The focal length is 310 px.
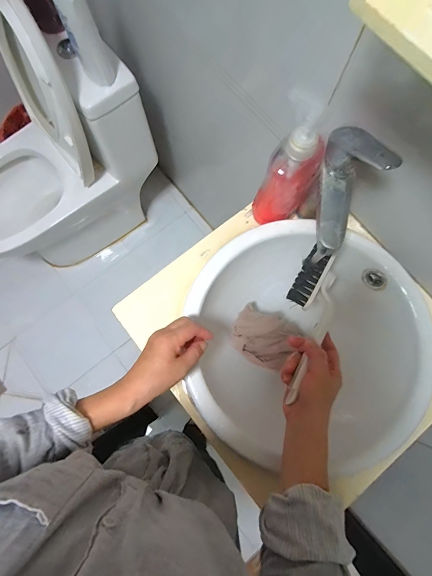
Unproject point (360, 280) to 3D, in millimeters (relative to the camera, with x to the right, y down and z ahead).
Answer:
(246, -14, 531)

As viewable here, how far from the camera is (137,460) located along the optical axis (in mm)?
423

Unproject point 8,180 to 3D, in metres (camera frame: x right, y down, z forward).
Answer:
(-0.729, -0.379, 1.100)

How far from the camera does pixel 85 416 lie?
34.9cm

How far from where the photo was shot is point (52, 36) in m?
0.785

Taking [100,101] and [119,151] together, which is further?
[119,151]

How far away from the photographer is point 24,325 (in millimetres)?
1393

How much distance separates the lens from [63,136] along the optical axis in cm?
79.5

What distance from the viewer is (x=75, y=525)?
0.735 feet

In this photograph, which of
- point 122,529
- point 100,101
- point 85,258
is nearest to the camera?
point 122,529

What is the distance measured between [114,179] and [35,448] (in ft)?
2.855

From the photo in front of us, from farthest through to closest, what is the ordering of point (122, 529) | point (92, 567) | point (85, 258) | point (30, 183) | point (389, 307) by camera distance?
1. point (85, 258)
2. point (30, 183)
3. point (389, 307)
4. point (122, 529)
5. point (92, 567)

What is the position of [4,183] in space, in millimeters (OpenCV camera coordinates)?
(-743, -368, 1097)

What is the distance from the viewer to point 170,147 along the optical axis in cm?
135.1

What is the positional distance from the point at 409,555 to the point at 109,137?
4.730ft

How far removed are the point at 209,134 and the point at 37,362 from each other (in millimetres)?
1255

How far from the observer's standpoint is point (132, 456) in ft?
1.413

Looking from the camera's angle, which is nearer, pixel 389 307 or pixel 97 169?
pixel 389 307

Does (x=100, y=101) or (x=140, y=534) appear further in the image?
(x=100, y=101)

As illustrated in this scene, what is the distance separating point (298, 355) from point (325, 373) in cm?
5.6

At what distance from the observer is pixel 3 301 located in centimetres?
140.4

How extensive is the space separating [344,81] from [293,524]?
511 millimetres

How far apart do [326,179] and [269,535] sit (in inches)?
16.73
